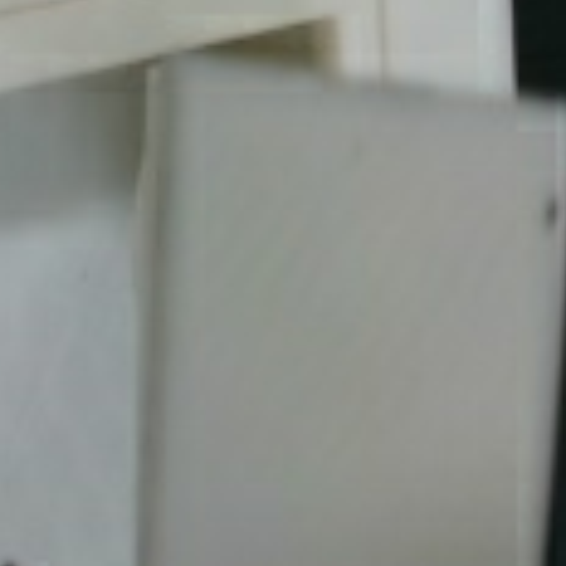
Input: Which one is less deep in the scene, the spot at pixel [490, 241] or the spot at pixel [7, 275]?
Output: spot at pixel [490, 241]
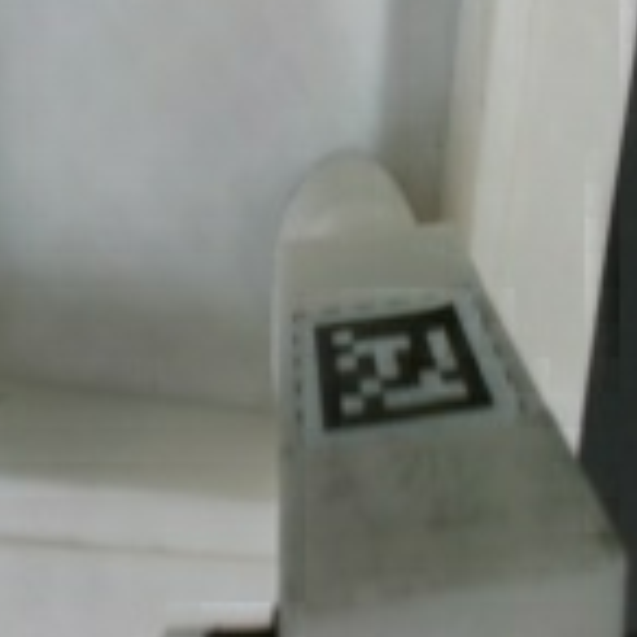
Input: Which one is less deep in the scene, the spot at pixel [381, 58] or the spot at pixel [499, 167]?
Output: spot at pixel [499, 167]
